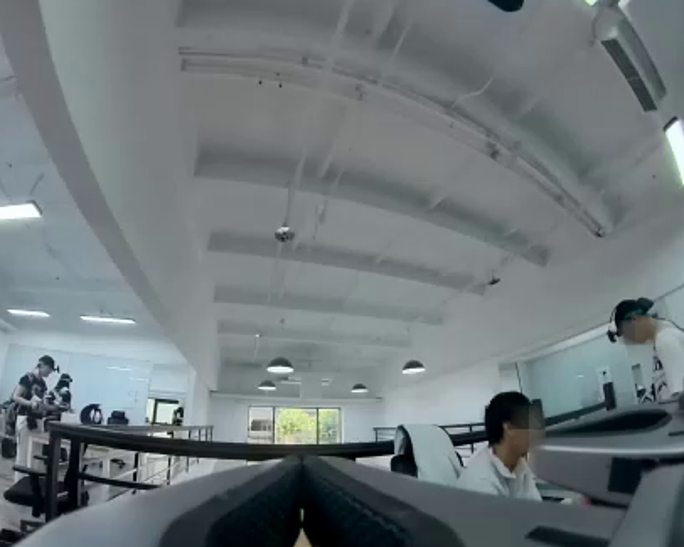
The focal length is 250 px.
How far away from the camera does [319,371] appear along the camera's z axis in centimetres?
601.7

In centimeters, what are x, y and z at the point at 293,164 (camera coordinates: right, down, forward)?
(-48.9, -121.4, 274.7)

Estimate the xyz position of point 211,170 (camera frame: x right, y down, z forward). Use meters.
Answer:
(-1.345, -1.167, 2.510)

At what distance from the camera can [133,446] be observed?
0.721 m

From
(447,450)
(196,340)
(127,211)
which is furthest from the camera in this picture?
(196,340)

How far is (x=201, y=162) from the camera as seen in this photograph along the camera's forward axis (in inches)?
98.31

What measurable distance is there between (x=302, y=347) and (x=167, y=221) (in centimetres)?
485.0

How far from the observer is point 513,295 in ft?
16.297

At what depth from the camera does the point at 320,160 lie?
274.7 centimetres

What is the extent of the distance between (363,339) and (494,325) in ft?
9.814

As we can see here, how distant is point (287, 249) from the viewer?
388.6 centimetres

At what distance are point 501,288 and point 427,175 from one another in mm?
3240

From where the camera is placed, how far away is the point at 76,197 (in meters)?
0.962

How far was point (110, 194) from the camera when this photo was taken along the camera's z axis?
1092 millimetres

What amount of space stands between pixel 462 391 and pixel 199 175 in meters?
6.264

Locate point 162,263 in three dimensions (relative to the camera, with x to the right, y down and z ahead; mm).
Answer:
(-1626, -159, 2010)

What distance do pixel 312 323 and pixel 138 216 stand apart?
4557mm

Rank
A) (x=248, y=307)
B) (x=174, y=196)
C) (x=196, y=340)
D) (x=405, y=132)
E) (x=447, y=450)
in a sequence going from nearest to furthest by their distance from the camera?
(x=447, y=450) → (x=174, y=196) → (x=405, y=132) → (x=196, y=340) → (x=248, y=307)

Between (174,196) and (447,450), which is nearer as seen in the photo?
(447,450)

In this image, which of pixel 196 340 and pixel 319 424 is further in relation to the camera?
pixel 319 424

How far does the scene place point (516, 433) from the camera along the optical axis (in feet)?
2.659

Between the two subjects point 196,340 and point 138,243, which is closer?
point 138,243

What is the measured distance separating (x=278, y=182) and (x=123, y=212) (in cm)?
171.1
